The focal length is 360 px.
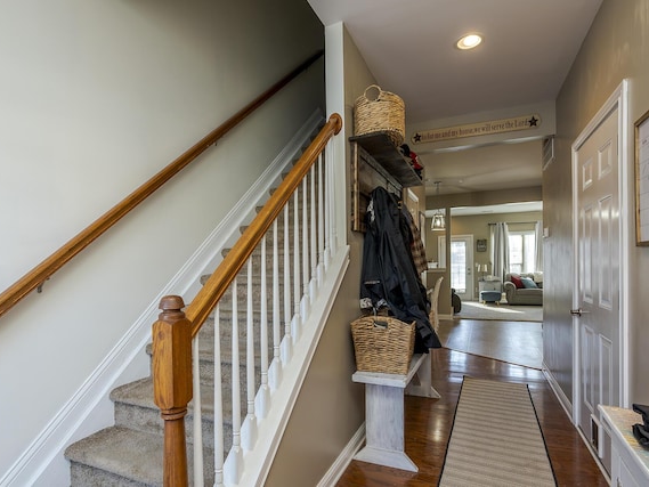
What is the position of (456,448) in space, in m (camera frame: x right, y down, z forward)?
(0.84, 1.31, 2.27)

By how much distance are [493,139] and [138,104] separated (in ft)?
9.77

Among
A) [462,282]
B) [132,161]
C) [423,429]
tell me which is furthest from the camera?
[462,282]

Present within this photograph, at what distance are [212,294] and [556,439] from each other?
2.56 meters

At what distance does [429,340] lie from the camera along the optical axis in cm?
221

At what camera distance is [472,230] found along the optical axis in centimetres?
1112

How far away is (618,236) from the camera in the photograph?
175 centimetres

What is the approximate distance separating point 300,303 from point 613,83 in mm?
1982

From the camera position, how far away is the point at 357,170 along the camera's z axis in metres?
2.26

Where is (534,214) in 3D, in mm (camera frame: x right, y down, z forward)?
(6175, -836, 10463)

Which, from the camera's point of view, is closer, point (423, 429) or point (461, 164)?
point (423, 429)

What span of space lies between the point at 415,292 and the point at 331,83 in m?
1.40

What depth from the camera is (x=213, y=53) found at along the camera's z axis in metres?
2.57

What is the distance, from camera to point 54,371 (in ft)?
5.21

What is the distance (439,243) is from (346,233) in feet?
31.7

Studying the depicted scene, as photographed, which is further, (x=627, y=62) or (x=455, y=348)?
(x=455, y=348)

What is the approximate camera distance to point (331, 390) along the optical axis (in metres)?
1.92

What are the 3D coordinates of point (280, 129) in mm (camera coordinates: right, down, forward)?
(-405, -1044, 3296)

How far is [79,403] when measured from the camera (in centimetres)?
166

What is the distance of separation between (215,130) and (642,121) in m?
2.33

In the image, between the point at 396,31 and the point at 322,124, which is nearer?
the point at 396,31

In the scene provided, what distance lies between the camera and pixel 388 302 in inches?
88.7

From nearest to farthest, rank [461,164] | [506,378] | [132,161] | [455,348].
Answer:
1. [132,161]
2. [506,378]
3. [455,348]
4. [461,164]
